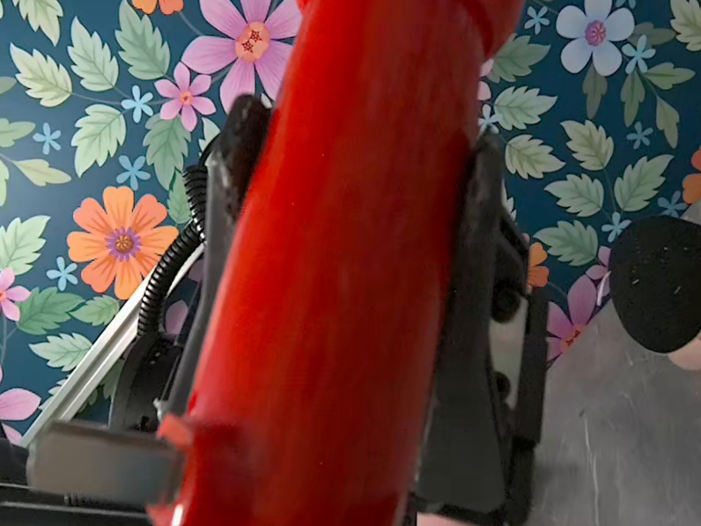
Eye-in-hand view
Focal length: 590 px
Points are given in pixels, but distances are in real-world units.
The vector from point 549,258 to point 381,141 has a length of 642 mm.
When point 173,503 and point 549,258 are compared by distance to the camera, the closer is point 173,503.
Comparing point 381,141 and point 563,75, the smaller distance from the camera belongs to point 381,141.
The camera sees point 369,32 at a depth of 93 mm.
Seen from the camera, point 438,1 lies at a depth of 96 mm.
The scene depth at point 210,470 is 81 mm.
